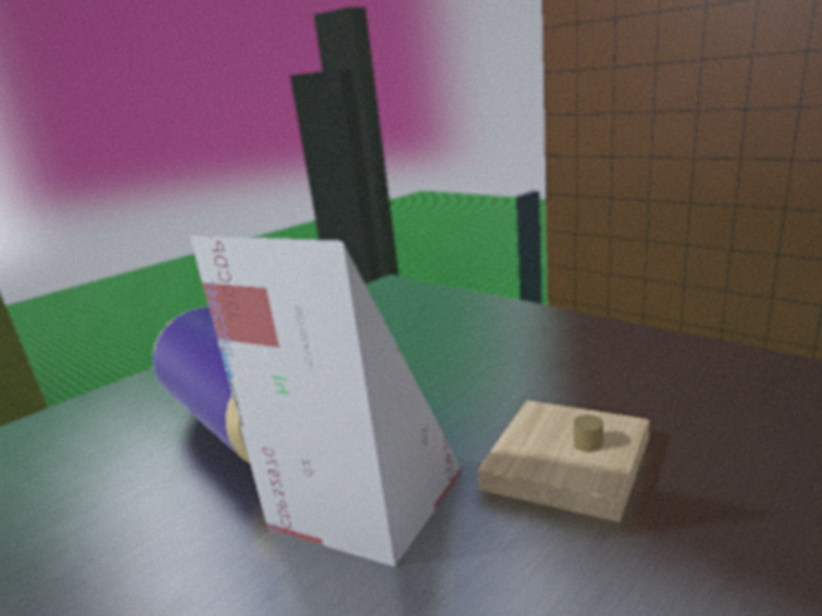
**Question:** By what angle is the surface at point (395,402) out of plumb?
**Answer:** approximately 0°

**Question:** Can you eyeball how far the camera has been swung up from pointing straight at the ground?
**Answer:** approximately 70°

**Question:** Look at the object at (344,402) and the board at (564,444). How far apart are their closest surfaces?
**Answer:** approximately 1.4 centimetres

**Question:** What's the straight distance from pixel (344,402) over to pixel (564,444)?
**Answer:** approximately 13.0 centimetres

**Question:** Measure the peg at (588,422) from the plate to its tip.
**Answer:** approximately 1.3 centimetres

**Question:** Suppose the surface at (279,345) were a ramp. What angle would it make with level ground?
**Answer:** approximately 90°

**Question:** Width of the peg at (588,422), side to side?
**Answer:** approximately 1.5 centimetres

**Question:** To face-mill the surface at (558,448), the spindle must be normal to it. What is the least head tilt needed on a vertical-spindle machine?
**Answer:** approximately 0°

